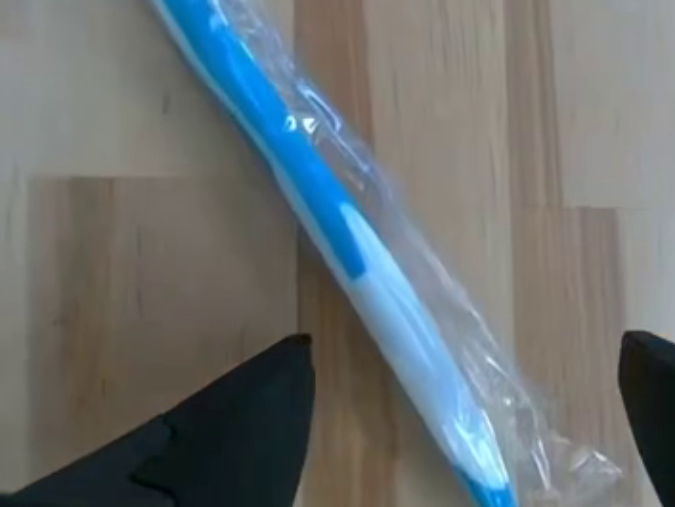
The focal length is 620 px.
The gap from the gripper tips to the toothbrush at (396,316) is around 16 millimetres.
